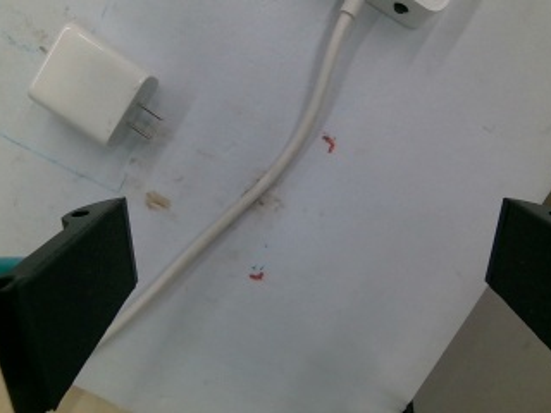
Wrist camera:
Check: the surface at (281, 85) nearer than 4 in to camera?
no
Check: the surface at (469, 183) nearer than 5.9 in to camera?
no
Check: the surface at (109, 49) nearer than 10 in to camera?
yes
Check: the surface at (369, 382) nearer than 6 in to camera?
no
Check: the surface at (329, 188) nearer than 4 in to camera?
no
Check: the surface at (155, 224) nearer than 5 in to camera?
no
